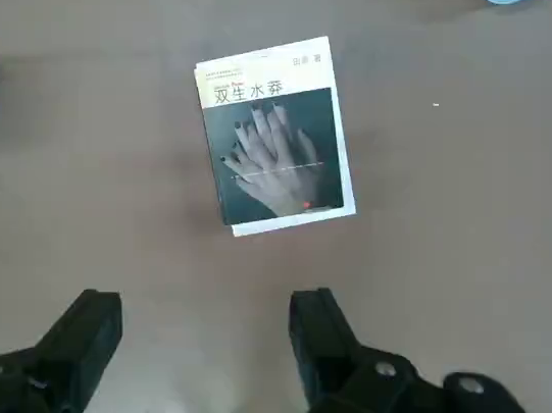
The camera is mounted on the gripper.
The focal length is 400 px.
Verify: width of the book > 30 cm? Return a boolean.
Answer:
false
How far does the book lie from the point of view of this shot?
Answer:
50.5 cm
